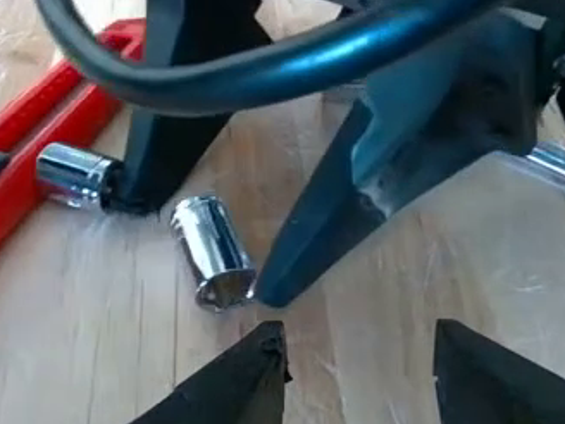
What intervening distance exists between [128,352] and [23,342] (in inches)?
1.01

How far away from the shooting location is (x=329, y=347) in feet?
0.441

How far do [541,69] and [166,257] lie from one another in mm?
102

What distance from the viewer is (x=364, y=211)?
13.5 centimetres

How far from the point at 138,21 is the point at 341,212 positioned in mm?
134

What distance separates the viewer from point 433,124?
0.402 ft

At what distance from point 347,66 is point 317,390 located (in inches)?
3.14

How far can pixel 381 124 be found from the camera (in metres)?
0.123

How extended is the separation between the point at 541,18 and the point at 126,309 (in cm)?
11.3

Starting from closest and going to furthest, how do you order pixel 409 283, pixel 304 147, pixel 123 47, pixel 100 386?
1. pixel 100 386
2. pixel 409 283
3. pixel 304 147
4. pixel 123 47

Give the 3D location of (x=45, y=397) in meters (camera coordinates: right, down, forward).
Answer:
(-0.053, 0.042, 0.125)

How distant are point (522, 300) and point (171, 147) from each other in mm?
107

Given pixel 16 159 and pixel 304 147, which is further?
pixel 304 147

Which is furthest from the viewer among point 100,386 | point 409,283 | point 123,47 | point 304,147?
point 123,47

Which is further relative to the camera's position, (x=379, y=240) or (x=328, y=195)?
(x=379, y=240)

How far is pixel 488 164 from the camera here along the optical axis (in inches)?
7.11

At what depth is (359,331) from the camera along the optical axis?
5.40 inches

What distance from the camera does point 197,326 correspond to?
13.8cm

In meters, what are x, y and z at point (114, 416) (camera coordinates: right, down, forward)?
(-0.037, 0.045, 0.122)

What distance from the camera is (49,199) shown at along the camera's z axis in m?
0.167

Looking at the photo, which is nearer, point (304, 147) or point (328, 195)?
point (328, 195)

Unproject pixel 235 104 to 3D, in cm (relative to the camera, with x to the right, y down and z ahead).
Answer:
(-0.7, -1.5, 8.2)

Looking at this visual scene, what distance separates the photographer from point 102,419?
12.2 cm
